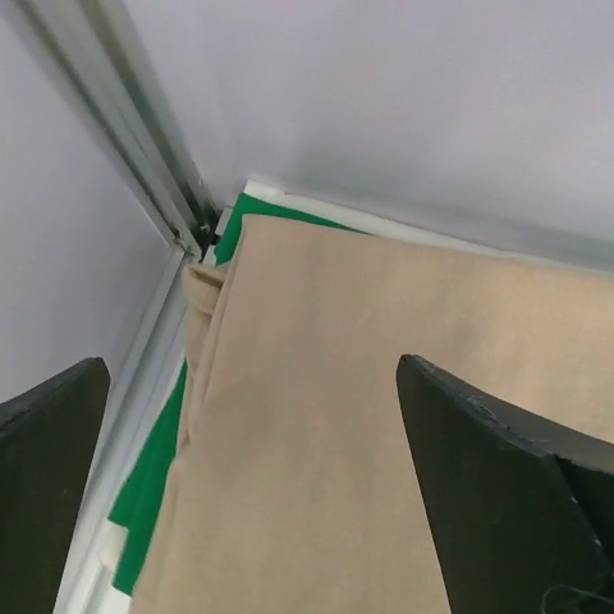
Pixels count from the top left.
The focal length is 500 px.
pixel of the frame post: (124,128)
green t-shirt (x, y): (150,486)
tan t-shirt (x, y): (380,448)
